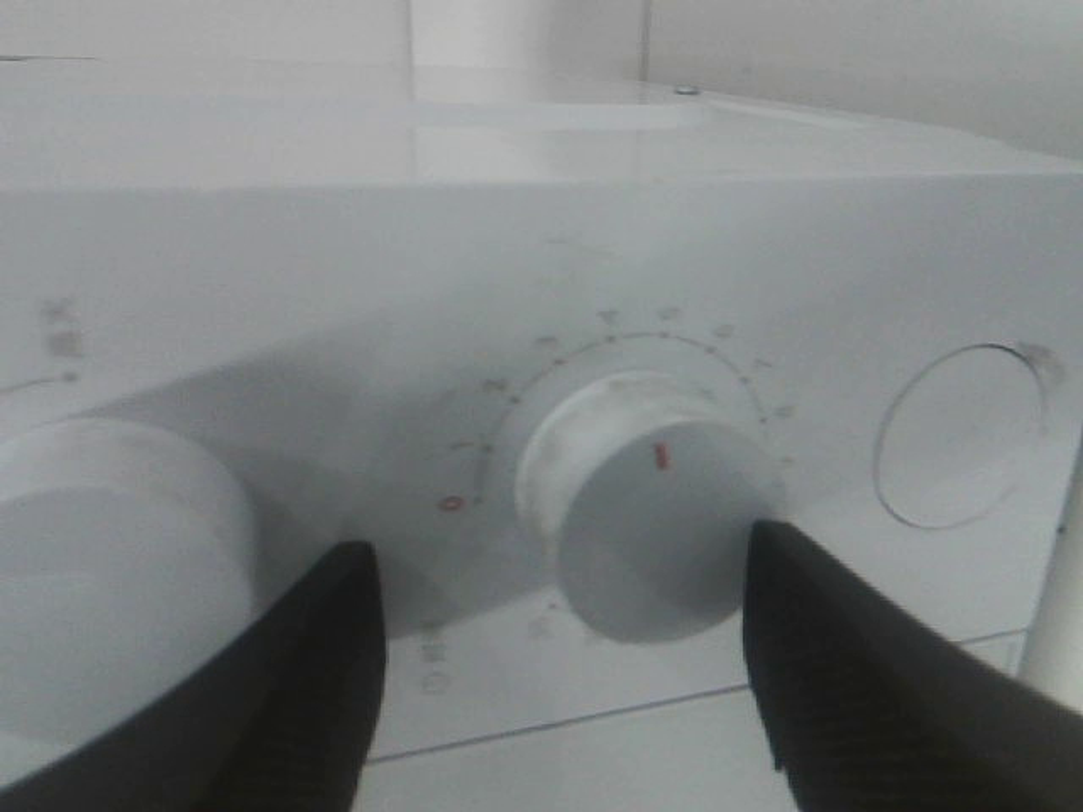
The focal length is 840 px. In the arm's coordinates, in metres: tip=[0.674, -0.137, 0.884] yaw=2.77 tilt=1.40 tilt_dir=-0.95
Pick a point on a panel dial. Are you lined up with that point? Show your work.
Panel dial: at (652, 526)
Where the gripper would land, going straight down: (611, 595)
Offset right in the picture: about 0.011 m
Offset up in the picture: about 0.010 m
Picture right, in the arm's axes = (cos(yaw), sin(yaw)) = (cos(2.77), sin(2.77)) = (-0.932, 0.363)
Picture up, in the arm's axes = (-sin(yaw), cos(yaw)) = (-0.363, -0.932)
Move = offset right * picture right + offset up * picture up = 0.011 * (-0.932, 0.363) + 0.010 * (-0.363, -0.932) = (-0.014, -0.005) m
Target = tip + move = (0.674, -0.137) + (-0.014, -0.005) = (0.660, -0.142) m
Length of the move = sqrt((-0.014)^2 + (-0.005)^2) = 0.015 m
Lined up (within 0.02 m)? 0.015 < 0.02, so yes
